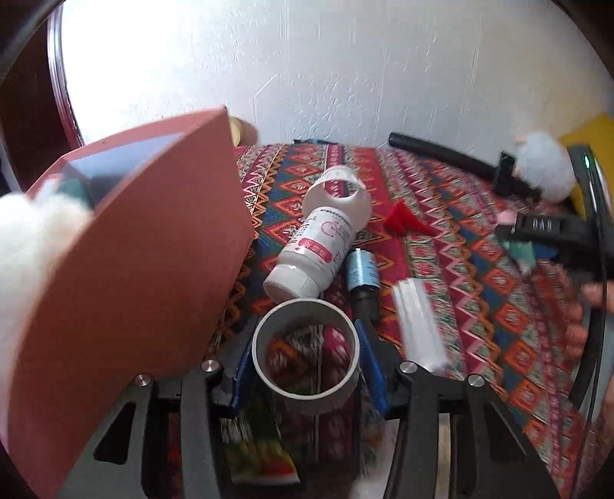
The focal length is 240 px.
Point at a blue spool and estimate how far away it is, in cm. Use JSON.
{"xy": [361, 271], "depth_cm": 15.9}
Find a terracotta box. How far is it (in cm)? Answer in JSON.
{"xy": [127, 276], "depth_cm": 7.7}
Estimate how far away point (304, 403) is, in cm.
8.5
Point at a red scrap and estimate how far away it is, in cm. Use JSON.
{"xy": [403, 221], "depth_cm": 20.6}
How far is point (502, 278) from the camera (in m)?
0.164
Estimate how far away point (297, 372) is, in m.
0.129
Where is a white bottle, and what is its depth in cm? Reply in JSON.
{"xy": [315, 246], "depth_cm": 15.3}
